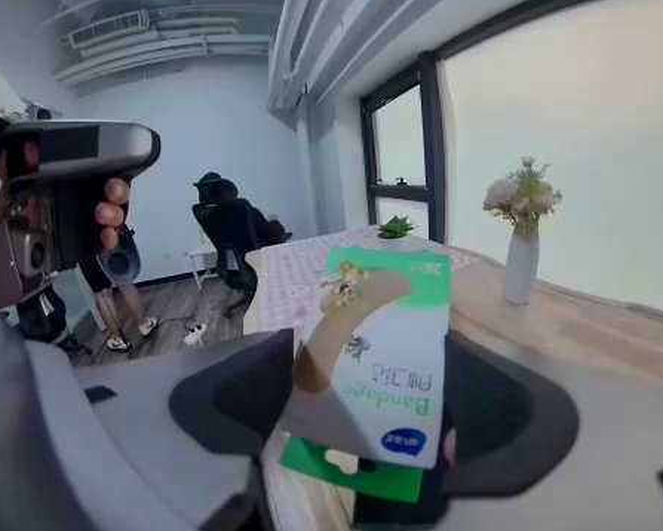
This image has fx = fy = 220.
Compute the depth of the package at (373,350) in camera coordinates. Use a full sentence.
The depth of the package at (373,350) is 9.8 centimeters.
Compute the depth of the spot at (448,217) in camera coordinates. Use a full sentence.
The depth of the spot at (448,217) is 129.0 centimeters.
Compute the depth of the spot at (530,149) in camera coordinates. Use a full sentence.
The depth of the spot at (530,149) is 65.0 centimeters.
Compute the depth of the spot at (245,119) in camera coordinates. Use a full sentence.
The depth of the spot at (245,119) is 233.8 centimeters.
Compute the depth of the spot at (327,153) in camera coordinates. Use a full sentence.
The depth of the spot at (327,153) is 221.7 centimeters.
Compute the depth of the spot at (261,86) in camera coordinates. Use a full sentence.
The depth of the spot at (261,86) is 223.4 centimeters.
